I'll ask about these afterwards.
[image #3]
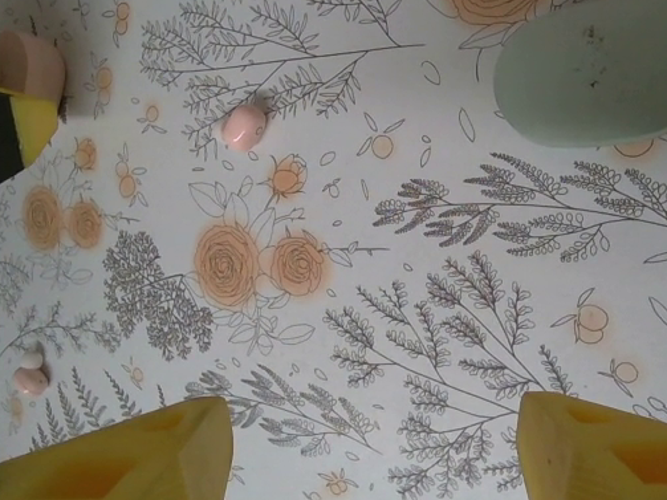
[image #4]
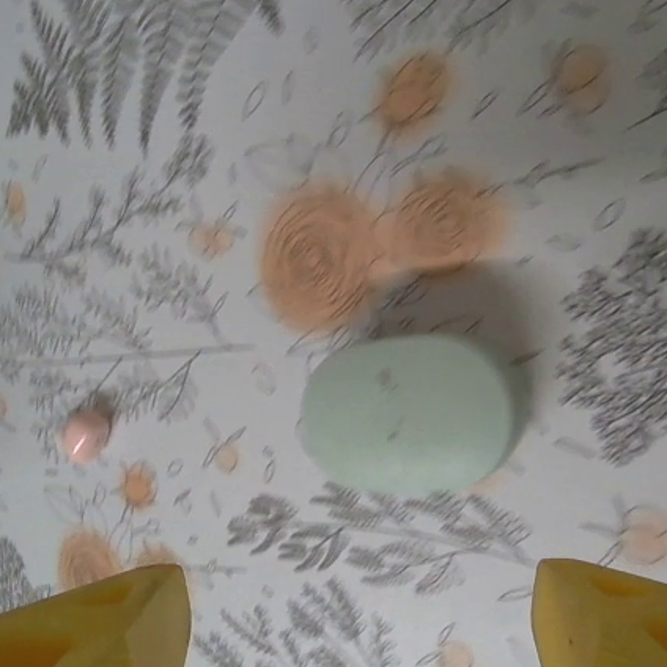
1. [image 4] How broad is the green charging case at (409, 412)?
approximately 1.6in
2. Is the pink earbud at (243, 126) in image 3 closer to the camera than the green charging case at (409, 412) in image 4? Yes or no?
no
